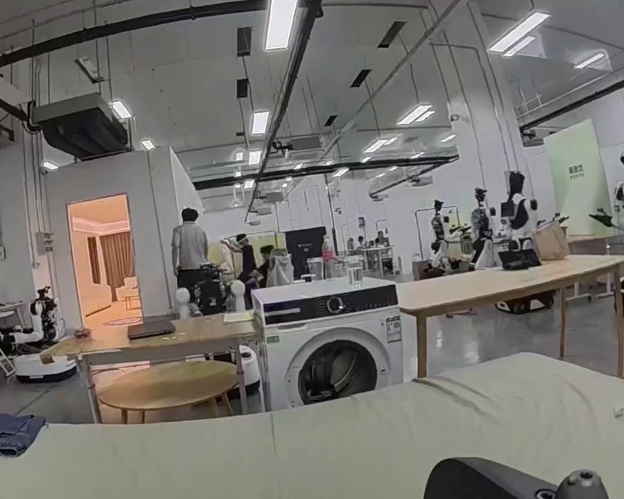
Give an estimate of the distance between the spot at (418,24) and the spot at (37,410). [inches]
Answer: approximately 347.9 inches
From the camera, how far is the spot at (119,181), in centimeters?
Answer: approximately 597.2 centimeters
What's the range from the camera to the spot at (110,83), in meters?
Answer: approximately 6.878 meters
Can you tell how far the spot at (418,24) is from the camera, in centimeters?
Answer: approximately 713.7 centimeters
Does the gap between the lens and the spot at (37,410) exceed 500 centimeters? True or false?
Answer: false
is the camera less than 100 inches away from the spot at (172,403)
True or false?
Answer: true
